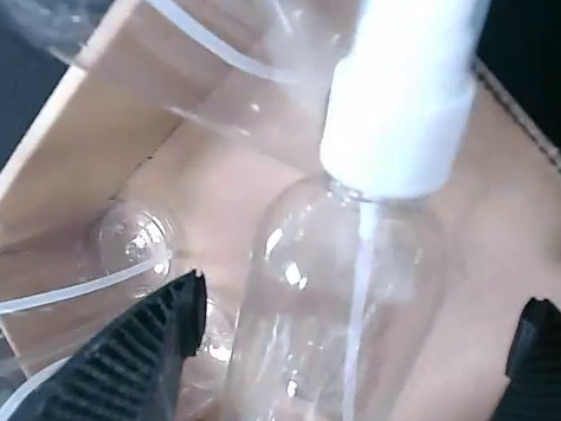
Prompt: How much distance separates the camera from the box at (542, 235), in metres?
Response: 0.134m

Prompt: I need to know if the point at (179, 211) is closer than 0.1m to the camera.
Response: No

